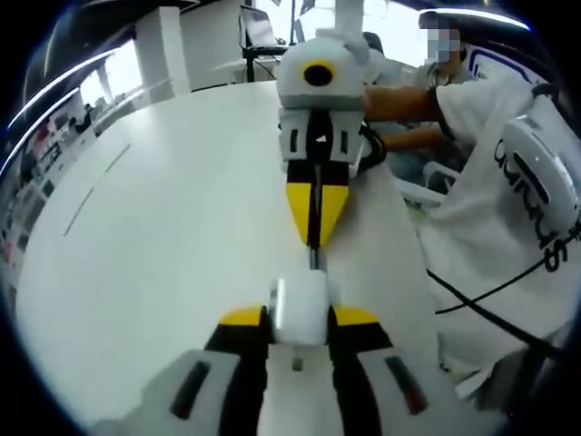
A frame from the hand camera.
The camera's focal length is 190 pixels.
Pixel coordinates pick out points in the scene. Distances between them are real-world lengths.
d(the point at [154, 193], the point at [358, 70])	28.0 centimetres
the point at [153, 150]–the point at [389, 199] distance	42.4 centimetres
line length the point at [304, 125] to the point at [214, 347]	17.9 centimetres
